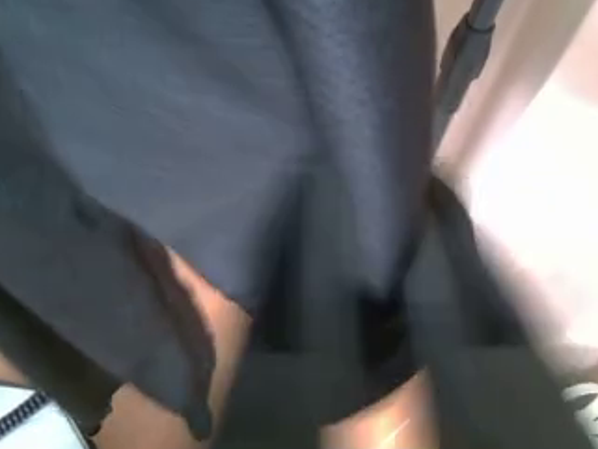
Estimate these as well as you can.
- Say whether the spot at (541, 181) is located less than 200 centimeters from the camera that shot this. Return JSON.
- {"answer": true}
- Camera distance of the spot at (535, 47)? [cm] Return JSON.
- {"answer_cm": 62.2}
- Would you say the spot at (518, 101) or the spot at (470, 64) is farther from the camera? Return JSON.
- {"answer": "spot at (518, 101)"}
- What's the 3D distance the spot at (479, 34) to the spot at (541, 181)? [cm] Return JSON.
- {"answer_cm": 38.1}
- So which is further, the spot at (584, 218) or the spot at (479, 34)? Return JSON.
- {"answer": "spot at (584, 218)"}
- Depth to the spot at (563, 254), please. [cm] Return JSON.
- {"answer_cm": 82.5}
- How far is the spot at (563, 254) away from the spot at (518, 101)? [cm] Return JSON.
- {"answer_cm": 26.7}
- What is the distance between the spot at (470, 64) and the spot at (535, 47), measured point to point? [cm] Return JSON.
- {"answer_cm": 21.6}
